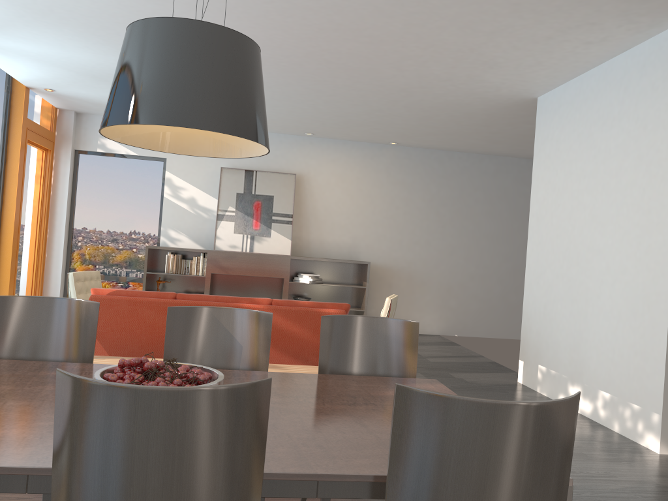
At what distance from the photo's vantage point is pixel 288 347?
471cm

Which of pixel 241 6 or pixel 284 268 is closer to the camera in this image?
pixel 241 6

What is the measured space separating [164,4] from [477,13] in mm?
2459

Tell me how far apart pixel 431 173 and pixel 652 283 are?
5.75 metres

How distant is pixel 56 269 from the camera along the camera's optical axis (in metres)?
8.89

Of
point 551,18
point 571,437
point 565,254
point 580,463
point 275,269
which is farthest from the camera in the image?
point 275,269

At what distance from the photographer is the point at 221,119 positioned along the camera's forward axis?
1.76 metres

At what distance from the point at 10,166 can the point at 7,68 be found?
4.45 ft

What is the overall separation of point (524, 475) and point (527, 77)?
17.0ft

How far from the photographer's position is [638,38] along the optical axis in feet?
15.1

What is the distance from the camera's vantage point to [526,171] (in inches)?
397

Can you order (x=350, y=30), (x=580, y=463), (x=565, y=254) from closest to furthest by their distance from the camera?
(x=580, y=463)
(x=350, y=30)
(x=565, y=254)

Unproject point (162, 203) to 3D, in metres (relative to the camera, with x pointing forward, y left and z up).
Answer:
(9.28, 2.75, 0.68)

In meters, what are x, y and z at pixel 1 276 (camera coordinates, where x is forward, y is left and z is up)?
(7.55, 4.34, -0.40)

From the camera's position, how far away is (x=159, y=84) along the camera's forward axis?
1730 mm

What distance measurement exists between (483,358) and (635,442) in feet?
11.1

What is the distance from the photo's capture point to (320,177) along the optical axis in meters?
9.58

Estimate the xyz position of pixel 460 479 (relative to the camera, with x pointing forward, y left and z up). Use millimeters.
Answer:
(1302, -284, -527)

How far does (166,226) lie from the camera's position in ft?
30.3

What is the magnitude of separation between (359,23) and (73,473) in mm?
4243

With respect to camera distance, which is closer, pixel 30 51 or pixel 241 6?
pixel 241 6

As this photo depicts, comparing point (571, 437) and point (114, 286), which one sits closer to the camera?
point (571, 437)

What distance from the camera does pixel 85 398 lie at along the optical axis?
3.93 ft
